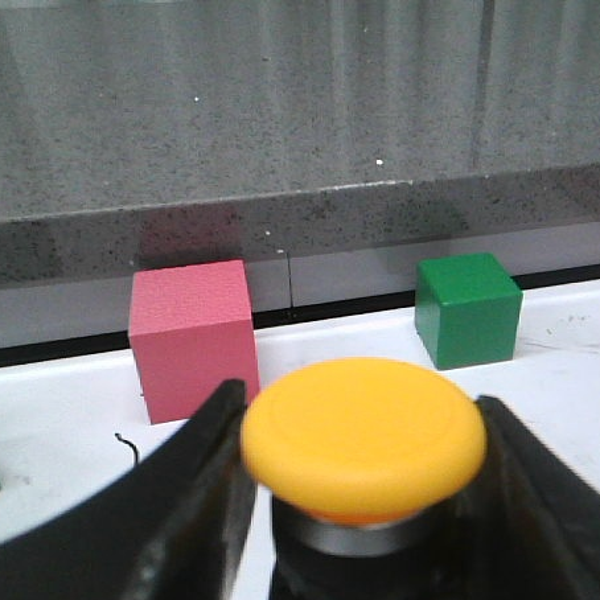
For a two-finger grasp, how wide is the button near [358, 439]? 3.7 cm or so.
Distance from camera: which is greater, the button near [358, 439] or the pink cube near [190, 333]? The pink cube, it's more distant.
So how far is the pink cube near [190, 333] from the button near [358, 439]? Estimated: 23.8 cm.
